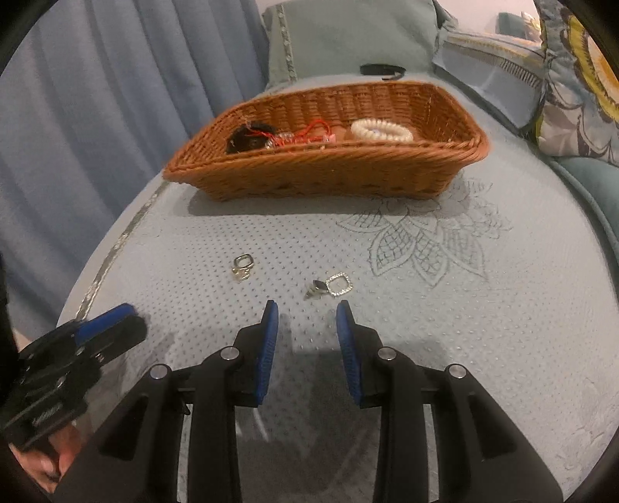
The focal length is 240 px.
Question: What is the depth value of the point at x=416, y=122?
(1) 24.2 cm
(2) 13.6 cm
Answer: 1

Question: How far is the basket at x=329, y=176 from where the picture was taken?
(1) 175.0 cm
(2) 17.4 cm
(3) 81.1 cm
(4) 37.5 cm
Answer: 2

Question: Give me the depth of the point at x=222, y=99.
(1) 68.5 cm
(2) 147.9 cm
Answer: 1

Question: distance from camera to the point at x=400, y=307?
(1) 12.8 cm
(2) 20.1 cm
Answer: 1

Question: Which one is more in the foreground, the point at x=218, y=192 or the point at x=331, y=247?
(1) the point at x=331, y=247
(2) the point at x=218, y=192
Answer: 1

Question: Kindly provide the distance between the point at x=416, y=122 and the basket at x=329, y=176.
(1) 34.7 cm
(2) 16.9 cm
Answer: 2

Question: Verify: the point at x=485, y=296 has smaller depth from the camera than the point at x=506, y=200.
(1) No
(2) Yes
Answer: 2

